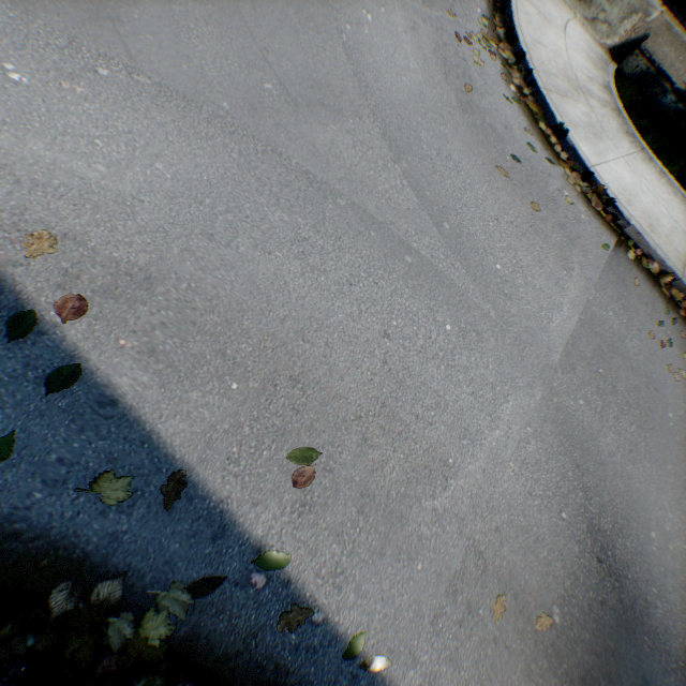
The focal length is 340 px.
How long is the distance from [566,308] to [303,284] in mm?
3444

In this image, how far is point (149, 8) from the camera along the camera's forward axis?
3164mm

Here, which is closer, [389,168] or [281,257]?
[281,257]

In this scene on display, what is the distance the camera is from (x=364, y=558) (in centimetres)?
232

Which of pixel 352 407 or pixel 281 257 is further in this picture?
pixel 281 257

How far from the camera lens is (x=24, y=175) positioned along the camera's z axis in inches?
88.8

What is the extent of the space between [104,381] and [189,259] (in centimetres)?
100

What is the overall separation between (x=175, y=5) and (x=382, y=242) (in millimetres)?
3021

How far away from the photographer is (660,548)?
3.54 meters

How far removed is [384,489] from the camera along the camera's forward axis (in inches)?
100

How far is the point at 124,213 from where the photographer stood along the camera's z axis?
2.44 m

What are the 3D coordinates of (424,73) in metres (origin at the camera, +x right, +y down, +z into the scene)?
(1.15, -3.78, 4.80)

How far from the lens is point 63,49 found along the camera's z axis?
105 inches

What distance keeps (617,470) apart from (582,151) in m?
5.01

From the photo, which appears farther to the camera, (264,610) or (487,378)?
(487,378)

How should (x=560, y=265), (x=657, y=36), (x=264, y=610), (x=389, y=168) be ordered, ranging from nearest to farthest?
1. (x=264, y=610)
2. (x=389, y=168)
3. (x=560, y=265)
4. (x=657, y=36)

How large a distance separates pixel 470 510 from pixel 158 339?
2.69 m

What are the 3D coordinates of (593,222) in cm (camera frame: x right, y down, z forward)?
(393, -189, 539)

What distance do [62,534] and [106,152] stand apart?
8.30 ft

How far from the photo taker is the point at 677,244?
598cm

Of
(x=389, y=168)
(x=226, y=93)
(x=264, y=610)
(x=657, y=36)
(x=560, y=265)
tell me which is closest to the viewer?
(x=264, y=610)

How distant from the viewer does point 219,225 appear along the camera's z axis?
2.71m

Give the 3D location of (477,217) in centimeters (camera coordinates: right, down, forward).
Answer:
(164, -153, 417)
